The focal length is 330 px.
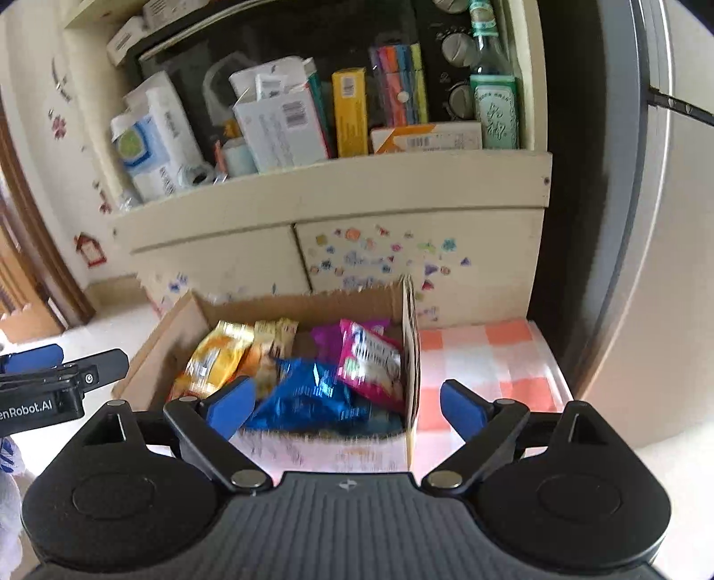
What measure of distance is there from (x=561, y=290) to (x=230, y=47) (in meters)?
0.537

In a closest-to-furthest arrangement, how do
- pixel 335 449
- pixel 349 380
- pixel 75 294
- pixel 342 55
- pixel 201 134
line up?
pixel 335 449
pixel 349 380
pixel 342 55
pixel 201 134
pixel 75 294

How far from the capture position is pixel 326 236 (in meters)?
0.339

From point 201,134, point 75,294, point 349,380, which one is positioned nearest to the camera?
point 349,380

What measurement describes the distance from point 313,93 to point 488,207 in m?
0.198

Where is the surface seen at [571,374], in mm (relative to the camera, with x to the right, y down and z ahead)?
(312, 96, 382)

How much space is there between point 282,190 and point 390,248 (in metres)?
0.126

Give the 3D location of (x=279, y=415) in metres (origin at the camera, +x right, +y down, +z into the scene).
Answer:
(-0.053, 0.084, 0.241)

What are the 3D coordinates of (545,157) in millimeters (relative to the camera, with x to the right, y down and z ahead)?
(186, -139, 250)

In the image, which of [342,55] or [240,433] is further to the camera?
[342,55]

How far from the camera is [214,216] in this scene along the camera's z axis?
33.9 centimetres

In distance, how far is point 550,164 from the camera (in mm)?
253

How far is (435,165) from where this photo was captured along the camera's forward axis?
10.98 inches

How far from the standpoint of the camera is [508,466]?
5.7 cm

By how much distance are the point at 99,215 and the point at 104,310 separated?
1.467 ft

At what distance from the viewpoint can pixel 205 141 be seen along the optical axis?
0.363m

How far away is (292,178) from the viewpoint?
303 mm

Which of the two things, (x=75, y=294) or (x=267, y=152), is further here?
(x=75, y=294)

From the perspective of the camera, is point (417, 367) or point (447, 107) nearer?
point (417, 367)

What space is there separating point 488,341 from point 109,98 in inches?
23.31

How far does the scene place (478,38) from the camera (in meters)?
0.229

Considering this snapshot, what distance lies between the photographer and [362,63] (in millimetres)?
286

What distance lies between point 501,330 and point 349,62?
1.159 ft
